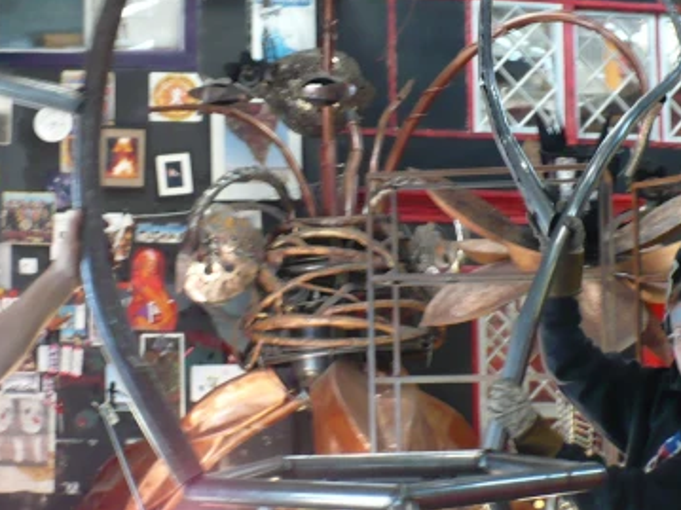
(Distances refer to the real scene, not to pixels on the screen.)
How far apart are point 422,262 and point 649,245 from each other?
4.23 ft

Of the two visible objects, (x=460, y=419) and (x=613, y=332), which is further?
(x=460, y=419)

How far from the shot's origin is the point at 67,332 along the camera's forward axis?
7215 millimetres

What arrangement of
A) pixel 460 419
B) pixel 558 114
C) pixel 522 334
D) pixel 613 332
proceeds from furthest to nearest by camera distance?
pixel 558 114, pixel 460 419, pixel 613 332, pixel 522 334

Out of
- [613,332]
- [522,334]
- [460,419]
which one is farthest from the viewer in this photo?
[460,419]

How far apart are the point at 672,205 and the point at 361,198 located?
2513mm

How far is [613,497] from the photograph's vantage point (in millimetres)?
2021

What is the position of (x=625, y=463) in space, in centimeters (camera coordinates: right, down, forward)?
(66, 48, 269)

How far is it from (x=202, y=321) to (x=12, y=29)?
217 centimetres

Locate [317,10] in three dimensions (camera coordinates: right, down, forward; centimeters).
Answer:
(-14, -156, 769)

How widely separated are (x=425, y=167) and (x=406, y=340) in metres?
1.92

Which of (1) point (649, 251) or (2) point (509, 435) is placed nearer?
(2) point (509, 435)

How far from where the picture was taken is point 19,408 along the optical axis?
23.6ft

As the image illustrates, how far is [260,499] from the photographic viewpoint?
59.3 inches

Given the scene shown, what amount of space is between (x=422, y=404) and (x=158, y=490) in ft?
5.15

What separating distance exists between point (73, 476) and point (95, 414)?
0.41 metres

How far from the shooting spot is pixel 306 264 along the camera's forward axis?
608 cm

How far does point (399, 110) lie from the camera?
7775mm

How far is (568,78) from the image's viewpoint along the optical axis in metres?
8.06

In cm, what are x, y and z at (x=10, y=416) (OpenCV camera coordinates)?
(-202, 99, 718)

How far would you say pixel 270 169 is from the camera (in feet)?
23.2

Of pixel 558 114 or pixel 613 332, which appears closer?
pixel 613 332

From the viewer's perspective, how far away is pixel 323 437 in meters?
6.27
